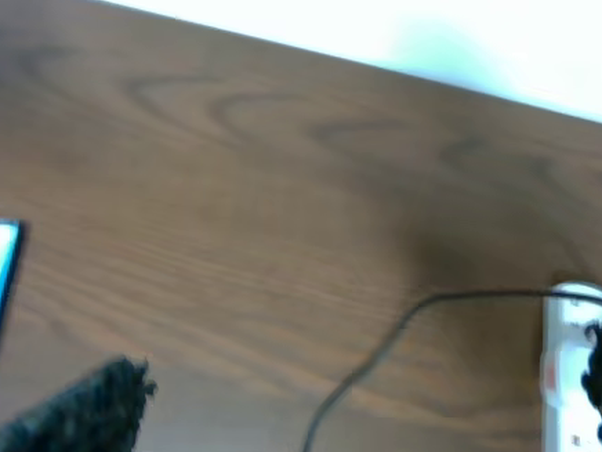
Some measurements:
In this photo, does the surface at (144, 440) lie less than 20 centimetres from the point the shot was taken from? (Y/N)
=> N
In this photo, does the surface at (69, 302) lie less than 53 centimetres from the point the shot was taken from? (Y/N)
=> Y
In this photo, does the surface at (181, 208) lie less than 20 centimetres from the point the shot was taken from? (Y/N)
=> N
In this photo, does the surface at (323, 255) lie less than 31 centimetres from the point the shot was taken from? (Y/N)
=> N
